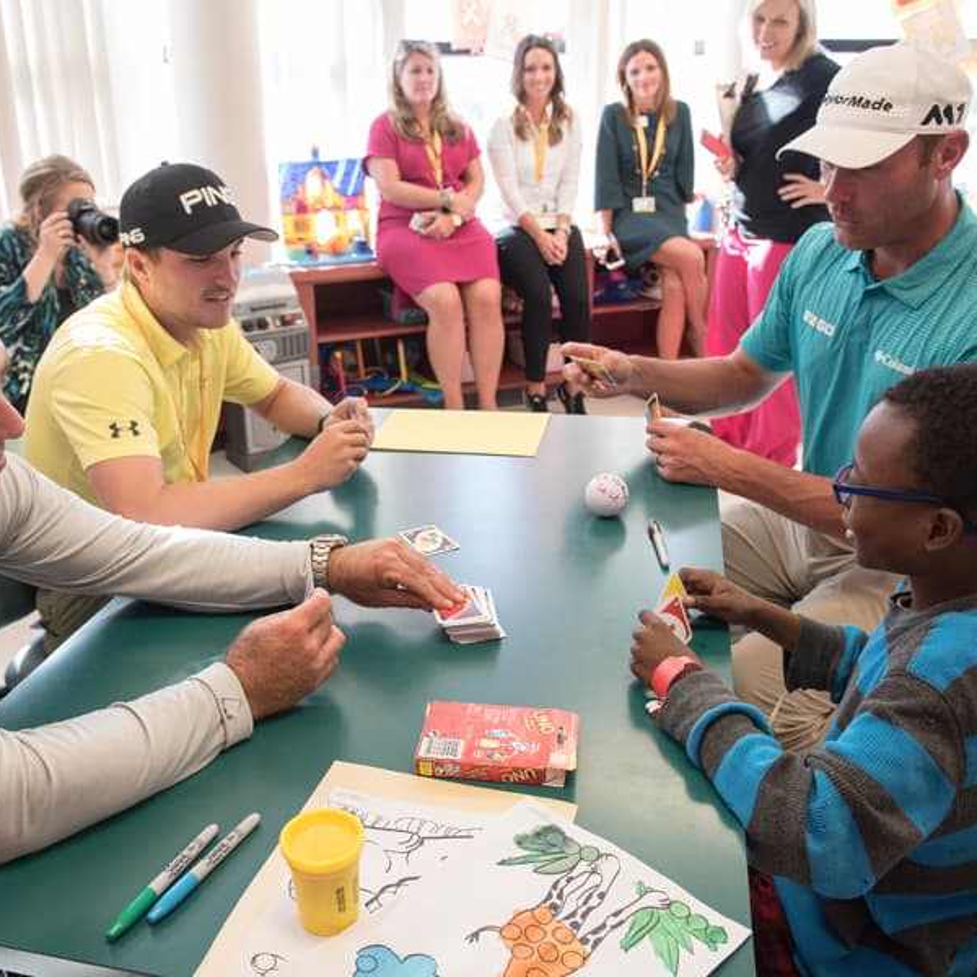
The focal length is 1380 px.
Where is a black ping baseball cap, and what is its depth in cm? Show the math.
Position in the image: (183, 212)
Edges: (119, 204), (276, 232)
Size in pixels = √((276 − 119)² + (232 − 204)²) = 159 px
Physical size ≈ 21.3 cm
Depth = focal length × physical size ÷ size in pixels = 1380 × 21.3 ÷ 159 = 184.9 cm
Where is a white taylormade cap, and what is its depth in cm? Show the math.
Position in the image: (884, 106)
Edges: (777, 155), (961, 70)
Size in pixels = √((961 − 777)² + (155 − 70)²) = 203 px
Physical size ≈ 26.6 cm
Depth = focal length × physical size ÷ size in pixels = 1380 × 26.6 ÷ 203 = 180.8 cm
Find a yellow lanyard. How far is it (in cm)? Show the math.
Position in the image: (178, 406)
Edges: (140, 319), (205, 479)
Size in pixels = √((205 − 140)² + (479 − 319)²) = 173 px
Physical size ≈ 25.3 cm
Depth = focal length × physical size ÷ size in pixels = 1380 × 25.3 ÷ 173 = 201.8 cm
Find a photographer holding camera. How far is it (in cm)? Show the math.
Position in the image: (46, 264)
Edges: (7, 398), (75, 163)
Size in pixels = √((75 − 7)² + (398 − 163)²) = 245 px
Physical size ≈ 52.5 cm
Depth = focal length × physical size ÷ size in pixels = 1380 × 52.5 ÷ 245 = 295.7 cm
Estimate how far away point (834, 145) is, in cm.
183.4
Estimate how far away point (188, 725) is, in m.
1.293
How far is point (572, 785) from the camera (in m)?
1.269
